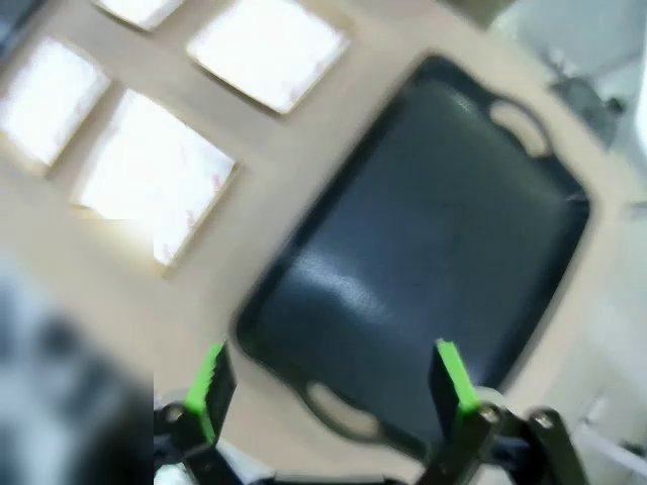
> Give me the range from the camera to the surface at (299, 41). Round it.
14 in
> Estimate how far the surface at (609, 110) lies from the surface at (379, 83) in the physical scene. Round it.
50 in
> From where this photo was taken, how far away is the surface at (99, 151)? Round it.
13 in
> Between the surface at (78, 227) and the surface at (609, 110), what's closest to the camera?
The surface at (78, 227)
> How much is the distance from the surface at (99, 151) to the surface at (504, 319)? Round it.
19 in
